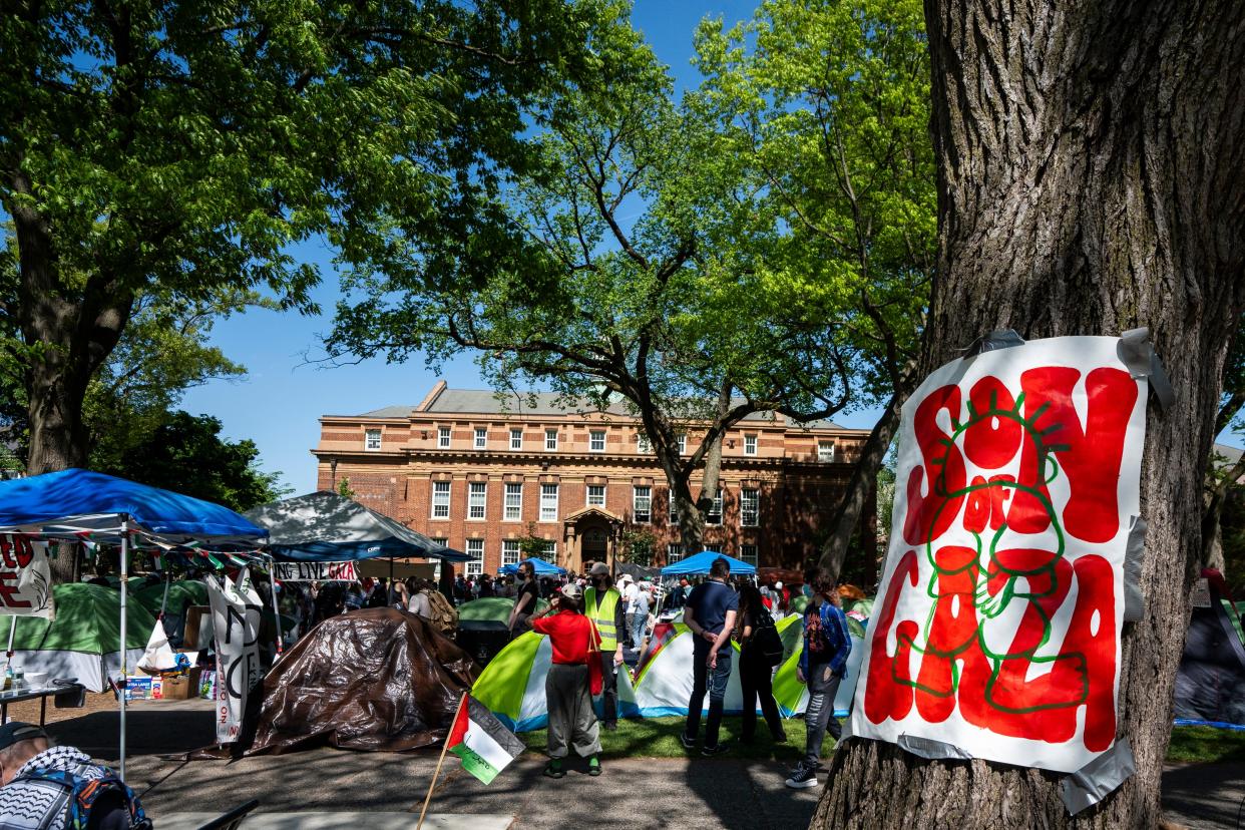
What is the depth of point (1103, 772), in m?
2.658
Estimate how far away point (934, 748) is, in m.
2.867
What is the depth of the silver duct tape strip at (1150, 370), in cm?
281.6
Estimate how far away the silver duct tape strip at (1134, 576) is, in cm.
277.9
